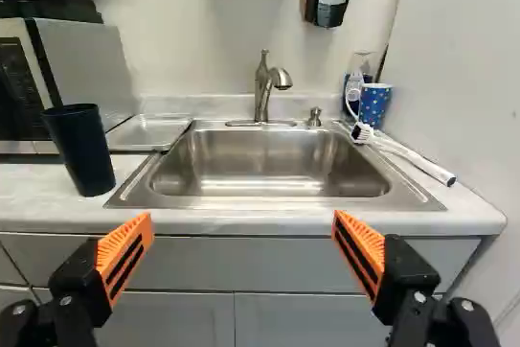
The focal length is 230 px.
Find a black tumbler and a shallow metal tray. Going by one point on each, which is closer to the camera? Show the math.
Black tumbler: pixel (81, 149), depth ≈ 40.8 cm
Shallow metal tray: pixel (147, 132), depth ≈ 78.8 cm
Depths: 40.8 < 78.8
Closer: black tumbler
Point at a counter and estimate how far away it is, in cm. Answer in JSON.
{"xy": [11, 194], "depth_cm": 46.5}
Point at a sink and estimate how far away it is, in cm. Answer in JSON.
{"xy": [270, 161], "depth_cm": 84.0}
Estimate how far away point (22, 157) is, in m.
0.601
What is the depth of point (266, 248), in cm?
42.5
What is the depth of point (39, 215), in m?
0.409
